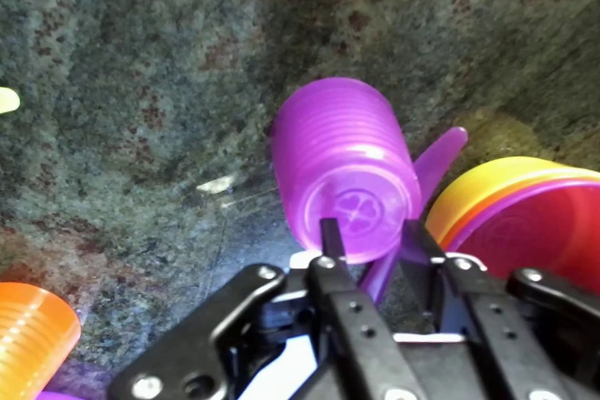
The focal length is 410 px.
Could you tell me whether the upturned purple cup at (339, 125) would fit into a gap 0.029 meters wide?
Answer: No
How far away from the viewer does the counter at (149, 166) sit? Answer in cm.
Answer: Roughly 24.7 centimeters
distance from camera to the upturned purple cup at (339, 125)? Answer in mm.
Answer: Roughly 173 millimeters
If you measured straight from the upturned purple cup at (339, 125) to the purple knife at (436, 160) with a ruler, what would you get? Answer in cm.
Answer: Roughly 10.3 centimeters
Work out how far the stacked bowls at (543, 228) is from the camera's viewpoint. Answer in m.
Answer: Roughly 0.257 meters
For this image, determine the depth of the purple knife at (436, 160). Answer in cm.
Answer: Roughly 25.0 centimeters
